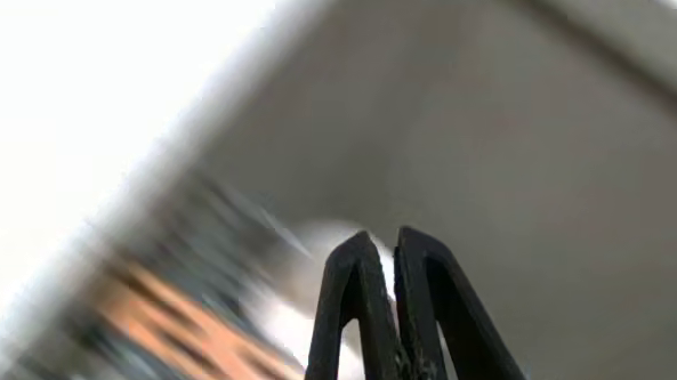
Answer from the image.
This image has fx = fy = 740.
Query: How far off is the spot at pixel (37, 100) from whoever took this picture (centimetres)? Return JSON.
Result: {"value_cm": 24.7}
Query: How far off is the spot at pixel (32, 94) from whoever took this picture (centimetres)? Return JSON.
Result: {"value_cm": 24.8}
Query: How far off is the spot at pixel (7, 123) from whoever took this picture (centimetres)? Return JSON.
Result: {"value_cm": 24.1}
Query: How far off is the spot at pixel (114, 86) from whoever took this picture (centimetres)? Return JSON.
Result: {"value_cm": 25.7}
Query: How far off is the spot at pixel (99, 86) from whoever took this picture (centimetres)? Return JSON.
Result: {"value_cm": 25.5}
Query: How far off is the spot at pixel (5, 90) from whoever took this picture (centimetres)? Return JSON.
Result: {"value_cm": 24.6}
